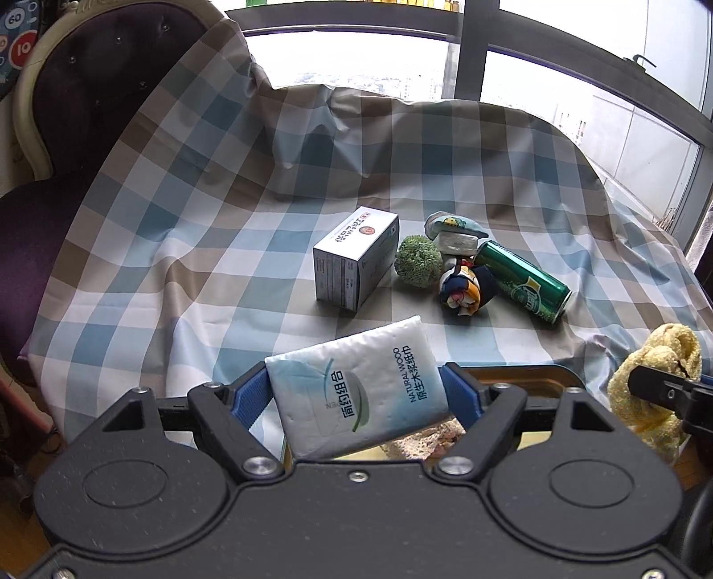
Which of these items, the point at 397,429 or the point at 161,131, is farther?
the point at 161,131

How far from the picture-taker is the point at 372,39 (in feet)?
2.29

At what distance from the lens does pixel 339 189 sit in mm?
628

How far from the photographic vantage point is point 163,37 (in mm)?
423

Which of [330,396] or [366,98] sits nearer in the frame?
[330,396]

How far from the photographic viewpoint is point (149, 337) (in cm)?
34.5

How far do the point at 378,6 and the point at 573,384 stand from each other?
868 mm

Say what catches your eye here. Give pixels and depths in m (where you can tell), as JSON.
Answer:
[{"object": "checked cloth", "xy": [187, 249], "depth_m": 0.480}, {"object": "tray", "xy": [512, 379]}, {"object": "tissue pack", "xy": [356, 392], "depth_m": 0.126}]

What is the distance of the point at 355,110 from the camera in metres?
0.61

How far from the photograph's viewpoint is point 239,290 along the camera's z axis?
0.42 m

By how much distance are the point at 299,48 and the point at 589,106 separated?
917 millimetres

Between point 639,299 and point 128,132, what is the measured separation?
3.109ft

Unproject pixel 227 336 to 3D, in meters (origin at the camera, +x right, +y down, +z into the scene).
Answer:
(-0.151, 0.053, 0.358)

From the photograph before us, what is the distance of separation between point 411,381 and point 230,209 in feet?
1.79

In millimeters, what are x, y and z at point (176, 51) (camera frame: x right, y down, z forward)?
(-357, -467, 447)

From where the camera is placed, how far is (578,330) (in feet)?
1.24

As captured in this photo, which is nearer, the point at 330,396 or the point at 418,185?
the point at 330,396

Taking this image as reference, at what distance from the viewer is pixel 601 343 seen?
360 mm
